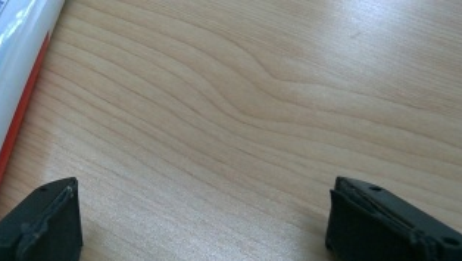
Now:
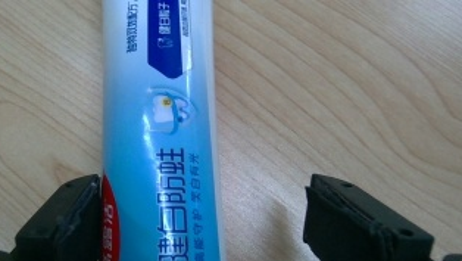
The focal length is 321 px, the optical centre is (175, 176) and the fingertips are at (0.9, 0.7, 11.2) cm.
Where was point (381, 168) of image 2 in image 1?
[215, 129]
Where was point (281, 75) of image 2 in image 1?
[114, 68]
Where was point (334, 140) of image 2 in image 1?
[167, 113]
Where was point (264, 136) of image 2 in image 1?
[98, 120]
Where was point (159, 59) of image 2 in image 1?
out of view
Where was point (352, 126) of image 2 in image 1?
[184, 98]
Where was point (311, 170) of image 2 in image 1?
[146, 142]
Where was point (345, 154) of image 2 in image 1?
[178, 122]
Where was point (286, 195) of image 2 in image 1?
[121, 169]
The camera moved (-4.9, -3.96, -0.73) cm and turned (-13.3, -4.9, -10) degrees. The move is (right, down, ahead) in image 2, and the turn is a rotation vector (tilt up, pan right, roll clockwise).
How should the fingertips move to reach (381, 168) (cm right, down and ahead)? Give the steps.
Same point in image 1: (215, 129)
Lens distortion: small
With the camera's turn undone = (215, 129) rotated by (13.3, 4.9, 10) degrees = (262, 59)
Disparity in x = 262 - 381 = -119 px
Pixels from centre = 262 - 175 = 87 px
Depth = (focal length * move right - pixels from centre * move ahead) / disparity = (321 * (-4.9) - 87 * (-0.73)) / (-119) = (-1572.9 - (-63.51)) / (-119) = -1509.39 / (-119) = 12.7 cm
Right of the camera = (x - centre x) * depth / focal length = (381 - 175) * 12.7 / 321 = 8.2 cm
Down from the camera = (y - centre y) * depth / focal length = (168 - 176) * 12.7 / 321 = -0.3 cm
Offset = (right, down, depth) - fingertips = (8.2, -0.3, 12.7) - (0.9, 0.7, 11.2) = (7.3, -1.0, 1.5) cm
Is that point where the fingertips would close? no
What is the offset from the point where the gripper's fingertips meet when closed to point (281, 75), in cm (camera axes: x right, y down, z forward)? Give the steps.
Same point in image 1: (114, 68)
Lens distortion: small
With the camera's turn undone = (114, 68) rotated by (13.3, 4.9, 10) degrees = (165, -30)
Disparity in x = 165 - 281 = -116 px
Pixels from centre = 165 - 175 = -10 px
Depth = (focal length * move right - pixels from centre * move ahead) / disparity = (321 * (-4.9) - (-10) * (-0.73)) / (-116) = (-1572.9 - 7.3) / (-116) = -1580.2 / (-116) = 13.6 cm
Right of the camera = (x - centre x) * depth / focal length = (281 - 175) * 13.6 / 321 = 4.5 cm
Down from the camera = (y - centre y) * depth / focal length = (75 - 176) * 13.6 / 321 = -4.3 cm
Offset = (right, down, depth) - fingertips = (4.5, -4.3, 13.6) - (0.9, 0.7, 11.2) = (3.6, -5.0, 2.4) cm
Is that point where the fingertips would close? no
